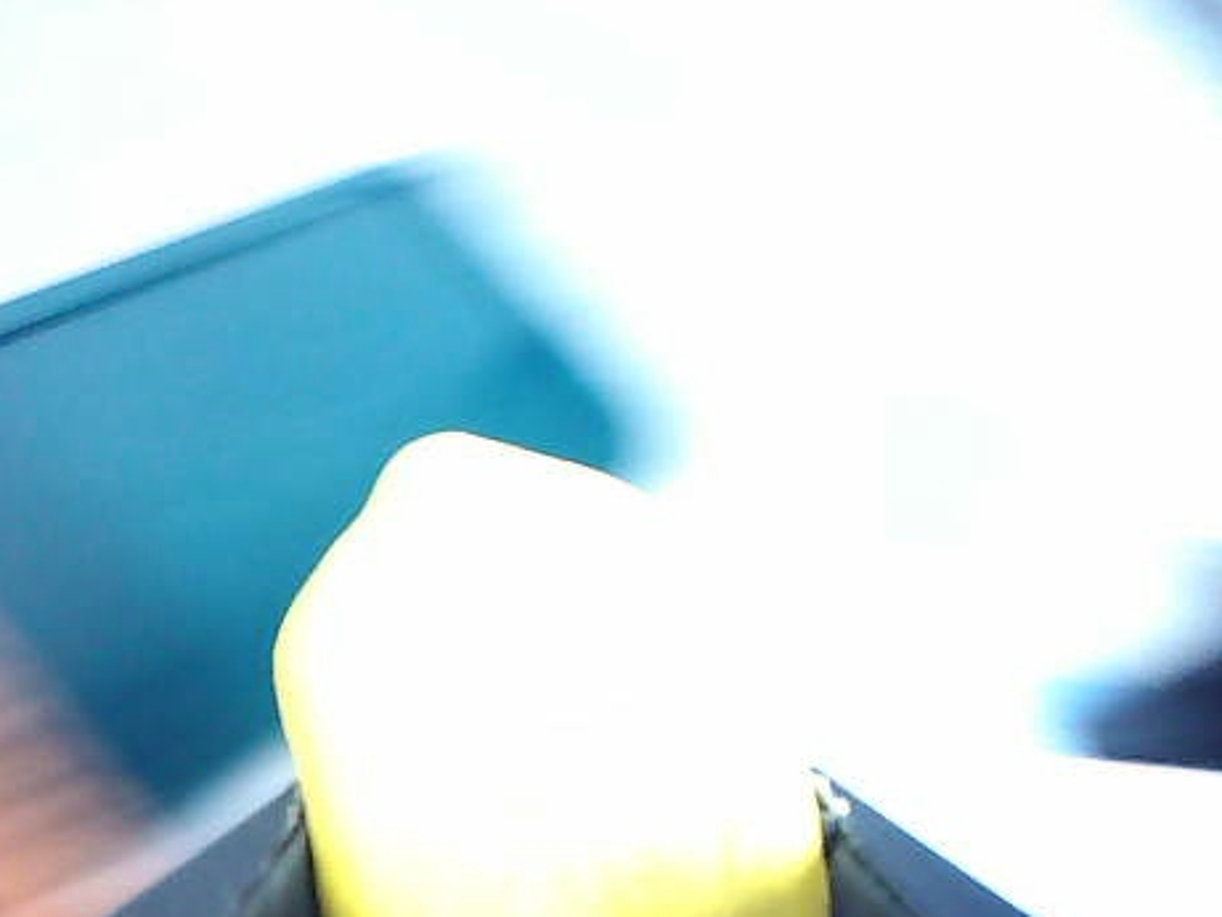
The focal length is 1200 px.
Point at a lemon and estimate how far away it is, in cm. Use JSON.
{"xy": [563, 913], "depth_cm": 10.0}
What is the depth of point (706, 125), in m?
0.556
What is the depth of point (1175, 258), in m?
0.661
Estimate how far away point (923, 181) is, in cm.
60.2
